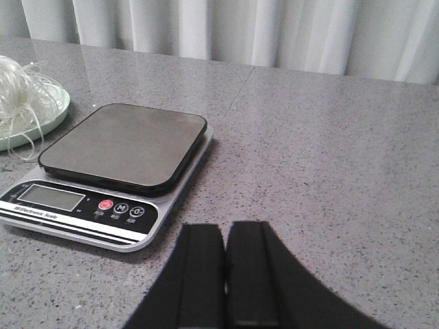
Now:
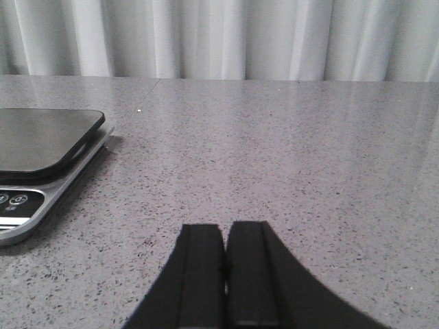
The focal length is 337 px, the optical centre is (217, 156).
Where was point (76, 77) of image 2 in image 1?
[175, 58]
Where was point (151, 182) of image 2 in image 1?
[246, 201]
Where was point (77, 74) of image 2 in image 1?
[176, 54]
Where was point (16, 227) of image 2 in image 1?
[136, 243]
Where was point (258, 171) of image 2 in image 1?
[354, 204]
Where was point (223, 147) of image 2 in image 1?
[317, 166]
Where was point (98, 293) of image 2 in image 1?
hidden
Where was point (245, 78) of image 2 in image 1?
[345, 71]
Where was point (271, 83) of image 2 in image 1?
[374, 83]
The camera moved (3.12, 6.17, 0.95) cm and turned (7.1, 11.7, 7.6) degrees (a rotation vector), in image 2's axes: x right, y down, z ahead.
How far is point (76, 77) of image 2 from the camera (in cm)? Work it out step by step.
Same point in image 1: (175, 58)
Lens distortion: small
With the camera's turn undone = (175, 58) rotated by (-7.1, -11.7, -7.6) degrees = (94, 109)
Shift in y = 109 - 77 = 32 px
Pixels from centre = 109 - 156 = -47 px
Depth = (focal length * move down - pixels from centre * move ahead) / shift = (337 * 6.17 - (-47) * 0.95) / 32 = (2079.29 - (-44.65)) / 32 = 2123.94 / 32 = 66.4 cm
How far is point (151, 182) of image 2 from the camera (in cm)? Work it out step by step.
Same point in image 1: (246, 201)
Lens distortion: small
With the camera's turn undone = (246, 201) rotated by (-7.1, -11.7, -7.6) degrees = (186, 245)
Shift in y = 245 - 182 = 63 px
Pixels from centre = 245 - 156 = 89 px
Depth = (focal length * move down - pixels from centre * move ahead) / shift = (337 * 6.17 - 89 * 0.95) / 63 = (2079.29 - 84.55) / 63 = 1994.74 / 63 = 31.7 cm
